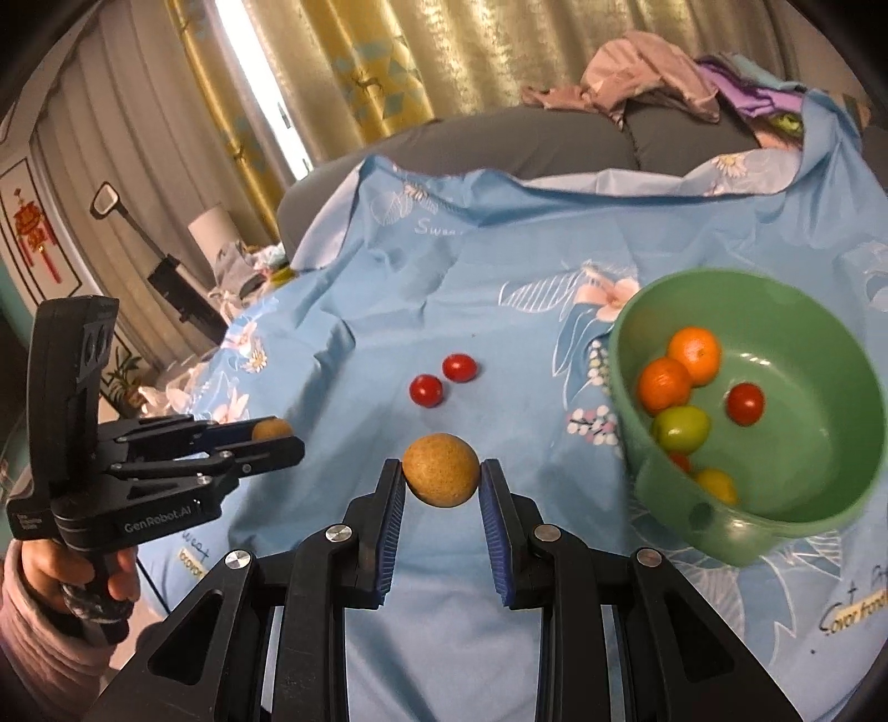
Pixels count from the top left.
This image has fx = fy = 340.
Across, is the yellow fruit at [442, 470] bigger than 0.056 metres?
nope
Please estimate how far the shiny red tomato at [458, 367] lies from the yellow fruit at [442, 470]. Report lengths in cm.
around 19.2 centimetres
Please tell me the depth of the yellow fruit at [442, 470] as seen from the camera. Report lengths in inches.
around 4.2 inches
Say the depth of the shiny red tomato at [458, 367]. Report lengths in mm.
around 294 millimetres
